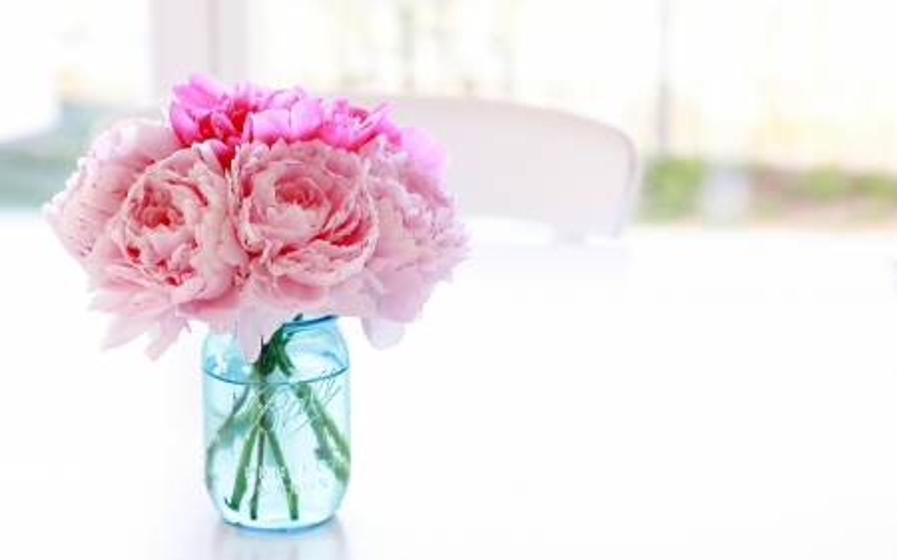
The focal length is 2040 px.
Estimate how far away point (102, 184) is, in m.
1.082
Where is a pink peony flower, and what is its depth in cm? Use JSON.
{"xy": [298, 232], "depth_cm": 105.2}
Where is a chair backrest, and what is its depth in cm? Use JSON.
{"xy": [519, 162], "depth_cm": 194.2}
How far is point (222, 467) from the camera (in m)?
1.149
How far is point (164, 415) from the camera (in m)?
1.343
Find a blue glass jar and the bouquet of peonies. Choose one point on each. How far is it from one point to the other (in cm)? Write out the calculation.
Blue glass jar: at (278, 427), depth ~ 114.1 cm
Bouquet of peonies: at (260, 218), depth ~ 105.2 cm
Offset in the image plane ~ 11.4 cm
Depth offset = 114.1 - 105.2 = 8.9 cm
Total distance = sqrt(offset in the image plane**2 + depth offset**2) = sqrt(11.4**2 + 8.9**2) = 14.5 cm
